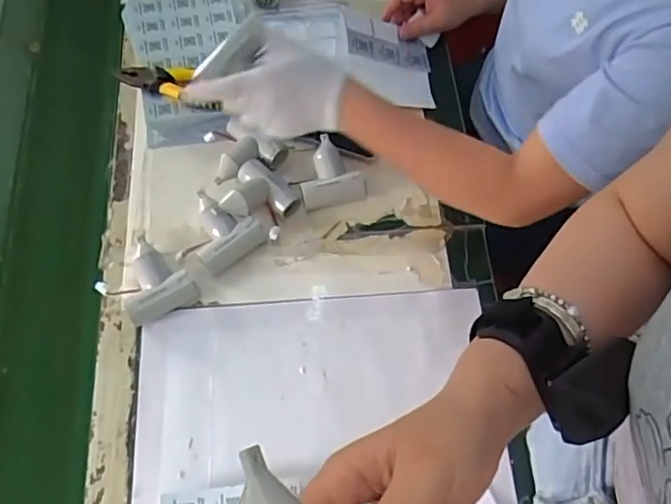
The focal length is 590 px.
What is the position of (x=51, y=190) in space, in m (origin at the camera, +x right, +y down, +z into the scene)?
(-0.341, -0.074, 0.725)

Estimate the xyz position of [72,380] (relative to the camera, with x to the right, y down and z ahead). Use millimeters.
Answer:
(-279, 136, 641)

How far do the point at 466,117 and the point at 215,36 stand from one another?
371 millimetres

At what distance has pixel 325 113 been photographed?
2.012 ft

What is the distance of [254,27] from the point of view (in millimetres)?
601

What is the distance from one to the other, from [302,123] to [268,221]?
122 millimetres

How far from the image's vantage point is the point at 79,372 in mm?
643

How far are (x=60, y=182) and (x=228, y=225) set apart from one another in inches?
8.82

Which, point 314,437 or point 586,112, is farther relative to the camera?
point 314,437

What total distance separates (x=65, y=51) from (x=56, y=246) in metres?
0.28

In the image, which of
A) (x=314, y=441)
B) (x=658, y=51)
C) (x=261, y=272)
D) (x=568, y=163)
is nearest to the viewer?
(x=658, y=51)

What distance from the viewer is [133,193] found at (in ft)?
2.36

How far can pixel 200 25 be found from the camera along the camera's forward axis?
0.79m

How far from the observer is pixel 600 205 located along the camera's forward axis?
377 mm

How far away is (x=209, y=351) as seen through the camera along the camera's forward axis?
642mm

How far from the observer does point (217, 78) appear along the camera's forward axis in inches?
23.14

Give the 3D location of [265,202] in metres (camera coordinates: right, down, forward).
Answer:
(-0.080, -0.057, 0.684)

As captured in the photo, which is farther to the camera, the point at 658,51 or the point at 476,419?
the point at 658,51

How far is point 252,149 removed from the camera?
72.5 cm

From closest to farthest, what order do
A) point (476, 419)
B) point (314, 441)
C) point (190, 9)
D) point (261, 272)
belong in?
point (476, 419)
point (314, 441)
point (261, 272)
point (190, 9)

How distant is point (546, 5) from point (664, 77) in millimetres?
189

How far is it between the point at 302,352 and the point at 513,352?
36.2 cm
